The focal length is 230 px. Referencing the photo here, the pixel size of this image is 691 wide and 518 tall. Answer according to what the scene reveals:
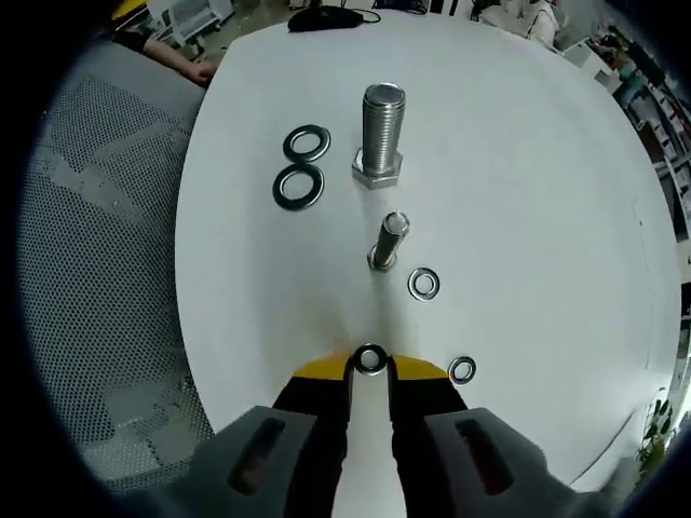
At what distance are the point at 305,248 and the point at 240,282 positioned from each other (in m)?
0.05

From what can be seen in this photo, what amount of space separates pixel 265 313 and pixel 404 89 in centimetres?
21.8

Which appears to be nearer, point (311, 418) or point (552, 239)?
point (311, 418)

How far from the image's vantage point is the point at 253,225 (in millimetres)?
141

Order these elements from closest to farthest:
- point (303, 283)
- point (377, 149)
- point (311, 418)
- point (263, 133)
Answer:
point (311, 418) → point (377, 149) → point (303, 283) → point (263, 133)

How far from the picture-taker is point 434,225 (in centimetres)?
14.0

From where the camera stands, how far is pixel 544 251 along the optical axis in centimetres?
13.6

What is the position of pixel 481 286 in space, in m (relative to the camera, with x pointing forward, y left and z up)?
(0.132, -0.077, -0.018)

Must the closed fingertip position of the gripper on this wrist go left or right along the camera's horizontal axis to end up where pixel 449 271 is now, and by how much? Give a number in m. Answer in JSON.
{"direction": "right", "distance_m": 0.044}

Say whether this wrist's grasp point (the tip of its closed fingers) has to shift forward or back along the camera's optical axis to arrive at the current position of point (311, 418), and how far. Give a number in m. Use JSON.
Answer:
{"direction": "back", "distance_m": 0.068}

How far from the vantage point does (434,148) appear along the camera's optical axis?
151 mm

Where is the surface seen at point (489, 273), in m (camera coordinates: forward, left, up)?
(0.133, -0.085, -0.010)

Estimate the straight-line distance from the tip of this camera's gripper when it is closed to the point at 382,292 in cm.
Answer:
3.6

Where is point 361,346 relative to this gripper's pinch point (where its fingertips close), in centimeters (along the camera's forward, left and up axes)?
(-0.2, 1.1, 0.4)

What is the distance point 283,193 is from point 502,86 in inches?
10.87

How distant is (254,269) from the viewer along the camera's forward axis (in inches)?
5.32

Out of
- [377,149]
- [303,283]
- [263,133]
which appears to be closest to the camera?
[377,149]

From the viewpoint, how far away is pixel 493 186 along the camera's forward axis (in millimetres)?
146

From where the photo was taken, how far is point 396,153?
13.3 cm

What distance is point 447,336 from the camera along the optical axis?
4.98 inches

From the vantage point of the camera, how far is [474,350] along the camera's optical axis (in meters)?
0.12

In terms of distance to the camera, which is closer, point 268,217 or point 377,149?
point 377,149

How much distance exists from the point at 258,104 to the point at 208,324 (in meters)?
0.20

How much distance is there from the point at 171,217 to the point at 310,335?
6.84 inches

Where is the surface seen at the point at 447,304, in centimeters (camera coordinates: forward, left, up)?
(13.0, -5.3, -2.8)

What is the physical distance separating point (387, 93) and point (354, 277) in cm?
10.0
